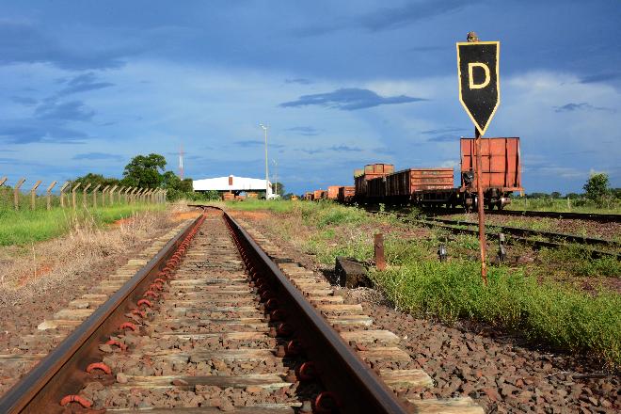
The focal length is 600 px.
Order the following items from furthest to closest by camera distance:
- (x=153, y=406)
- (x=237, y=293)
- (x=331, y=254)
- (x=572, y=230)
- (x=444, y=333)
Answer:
(x=572, y=230), (x=331, y=254), (x=237, y=293), (x=444, y=333), (x=153, y=406)

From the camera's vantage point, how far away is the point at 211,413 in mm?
2893

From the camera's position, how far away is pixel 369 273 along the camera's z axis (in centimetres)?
721

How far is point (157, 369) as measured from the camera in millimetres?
3605

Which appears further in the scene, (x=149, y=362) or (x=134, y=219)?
(x=134, y=219)

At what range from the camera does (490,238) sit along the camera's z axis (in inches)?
502

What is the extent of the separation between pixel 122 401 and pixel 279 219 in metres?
21.8

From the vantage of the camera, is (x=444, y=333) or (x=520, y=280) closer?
(x=444, y=333)

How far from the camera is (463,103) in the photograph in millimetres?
6535

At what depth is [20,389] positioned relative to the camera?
276cm

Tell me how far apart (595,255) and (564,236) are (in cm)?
222

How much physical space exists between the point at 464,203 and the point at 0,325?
2072 cm

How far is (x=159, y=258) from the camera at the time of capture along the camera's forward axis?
26.0ft

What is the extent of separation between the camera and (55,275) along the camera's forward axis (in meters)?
8.30

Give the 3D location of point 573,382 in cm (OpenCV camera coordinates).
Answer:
(155, 103, 351)

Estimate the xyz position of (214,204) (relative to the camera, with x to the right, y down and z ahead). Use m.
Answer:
(-8.95, -0.22, 55.34)

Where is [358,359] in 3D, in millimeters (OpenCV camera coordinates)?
(250, 804, 3135)

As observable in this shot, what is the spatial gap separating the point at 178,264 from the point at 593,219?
12289 millimetres

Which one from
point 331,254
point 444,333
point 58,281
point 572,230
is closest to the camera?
point 444,333

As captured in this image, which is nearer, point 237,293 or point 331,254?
point 237,293

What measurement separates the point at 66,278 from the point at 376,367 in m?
6.03

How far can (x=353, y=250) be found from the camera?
10.0 m

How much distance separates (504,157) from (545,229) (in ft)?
34.0
